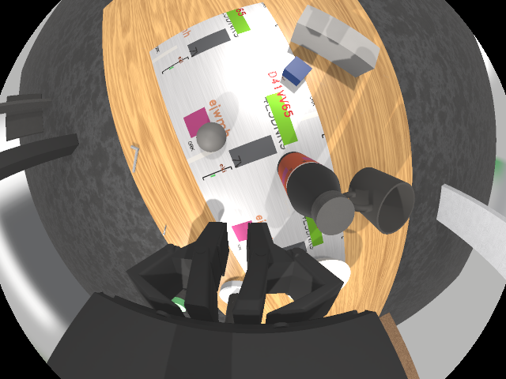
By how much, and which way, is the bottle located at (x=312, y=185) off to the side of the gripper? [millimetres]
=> 56 millimetres right
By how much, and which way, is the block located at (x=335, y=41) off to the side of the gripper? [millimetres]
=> 115 millimetres right
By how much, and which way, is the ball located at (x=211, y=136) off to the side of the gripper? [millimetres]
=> 45 millimetres left
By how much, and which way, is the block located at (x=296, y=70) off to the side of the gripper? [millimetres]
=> 66 millimetres right
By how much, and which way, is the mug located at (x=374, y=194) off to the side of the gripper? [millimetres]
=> 176 millimetres right
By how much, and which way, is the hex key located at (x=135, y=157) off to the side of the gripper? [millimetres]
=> 208 millimetres left
